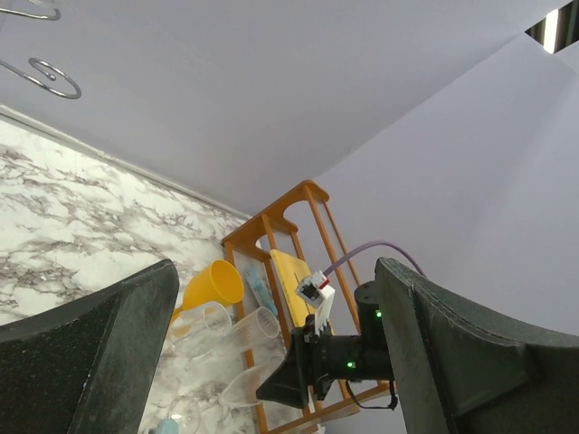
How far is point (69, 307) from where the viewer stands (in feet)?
0.301

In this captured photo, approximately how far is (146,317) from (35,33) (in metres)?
0.678

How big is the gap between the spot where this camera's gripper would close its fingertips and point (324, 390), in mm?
365

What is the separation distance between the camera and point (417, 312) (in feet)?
0.331

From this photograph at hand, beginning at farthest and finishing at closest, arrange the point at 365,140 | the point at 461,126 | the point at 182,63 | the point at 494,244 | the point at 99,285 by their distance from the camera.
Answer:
the point at 365,140 → the point at 461,126 → the point at 494,244 → the point at 182,63 → the point at 99,285

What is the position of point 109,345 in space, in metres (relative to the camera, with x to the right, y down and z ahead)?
(-0.049, 0.033, 0.093)

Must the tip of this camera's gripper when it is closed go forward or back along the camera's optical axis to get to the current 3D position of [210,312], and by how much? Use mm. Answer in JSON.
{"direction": "forward", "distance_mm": 380}

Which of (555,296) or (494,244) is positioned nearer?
(555,296)

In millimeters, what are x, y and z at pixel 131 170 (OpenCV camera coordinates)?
(-379, -121, 831)

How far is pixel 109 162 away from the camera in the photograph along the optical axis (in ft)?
2.568

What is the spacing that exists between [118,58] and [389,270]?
70.1cm

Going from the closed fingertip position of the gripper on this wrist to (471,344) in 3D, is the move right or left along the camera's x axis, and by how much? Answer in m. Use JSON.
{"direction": "right", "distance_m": 0.043}

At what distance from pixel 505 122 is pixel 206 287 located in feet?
2.621

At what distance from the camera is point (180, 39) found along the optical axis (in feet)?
2.138

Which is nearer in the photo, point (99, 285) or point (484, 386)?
point (484, 386)

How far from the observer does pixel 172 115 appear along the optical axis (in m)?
0.783

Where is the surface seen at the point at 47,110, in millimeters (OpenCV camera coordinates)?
(-477, -216, 682)

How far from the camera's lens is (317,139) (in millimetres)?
1005

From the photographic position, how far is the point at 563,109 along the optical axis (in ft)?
2.600

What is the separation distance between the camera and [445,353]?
8.3 centimetres

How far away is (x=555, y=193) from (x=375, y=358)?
610 mm

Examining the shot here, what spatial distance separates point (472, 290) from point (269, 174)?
24.55 inches

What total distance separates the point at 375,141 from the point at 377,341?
763 millimetres

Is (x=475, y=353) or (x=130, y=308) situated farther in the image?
(x=130, y=308)

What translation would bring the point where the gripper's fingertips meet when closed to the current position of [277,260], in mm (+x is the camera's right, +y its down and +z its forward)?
(-28, 69, 646)

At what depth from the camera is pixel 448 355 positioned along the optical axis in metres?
0.082

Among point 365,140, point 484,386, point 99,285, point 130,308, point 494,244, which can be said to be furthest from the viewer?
point 365,140
